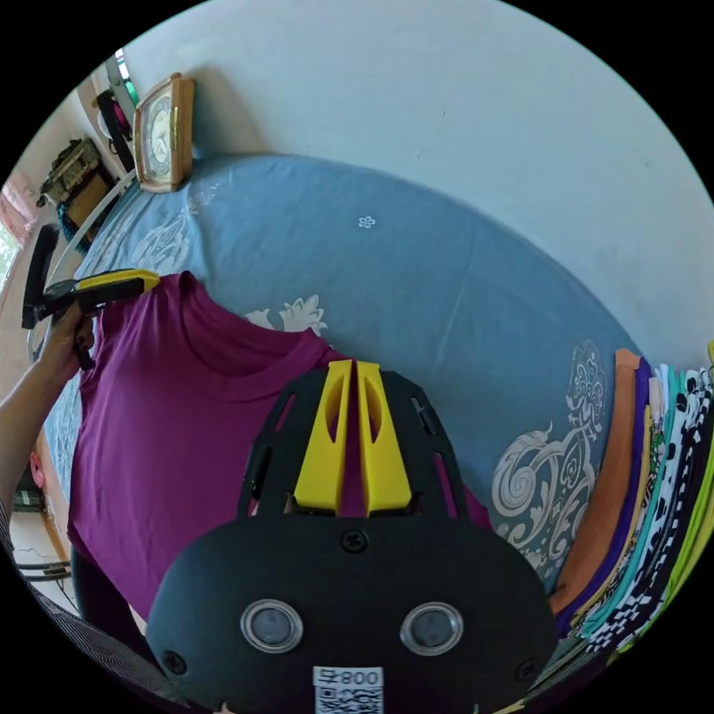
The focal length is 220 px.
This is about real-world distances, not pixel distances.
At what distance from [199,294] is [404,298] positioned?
1.283ft

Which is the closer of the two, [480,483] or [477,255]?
[480,483]

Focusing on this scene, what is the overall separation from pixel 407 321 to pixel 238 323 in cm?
28.3

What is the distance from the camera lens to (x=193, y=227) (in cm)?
44.9

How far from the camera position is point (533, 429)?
0.959 ft

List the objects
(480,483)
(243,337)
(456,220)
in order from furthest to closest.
(456,220)
(243,337)
(480,483)

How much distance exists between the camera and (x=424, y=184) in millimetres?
446

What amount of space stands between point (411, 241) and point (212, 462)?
21.05 inches

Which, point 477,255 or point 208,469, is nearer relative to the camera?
point 208,469

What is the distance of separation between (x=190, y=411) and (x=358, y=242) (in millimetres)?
436

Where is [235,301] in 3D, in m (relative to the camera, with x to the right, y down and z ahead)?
(-0.225, -0.106, 0.372)

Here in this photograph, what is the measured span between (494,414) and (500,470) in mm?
92

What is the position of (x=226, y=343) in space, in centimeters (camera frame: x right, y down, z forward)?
(-22.0, -2.4, 33.7)

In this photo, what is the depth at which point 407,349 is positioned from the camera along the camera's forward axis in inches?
13.28

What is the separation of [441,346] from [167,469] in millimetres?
539

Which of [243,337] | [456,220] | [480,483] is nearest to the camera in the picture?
[480,483]

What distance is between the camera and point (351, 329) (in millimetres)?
349

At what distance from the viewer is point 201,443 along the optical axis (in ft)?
0.994

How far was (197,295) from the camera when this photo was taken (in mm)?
365

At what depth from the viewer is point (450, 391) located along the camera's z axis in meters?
0.318

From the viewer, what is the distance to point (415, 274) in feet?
1.222

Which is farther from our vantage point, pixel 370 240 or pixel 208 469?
pixel 370 240

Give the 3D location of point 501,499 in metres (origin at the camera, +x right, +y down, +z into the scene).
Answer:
(0.233, 0.223, 0.264)
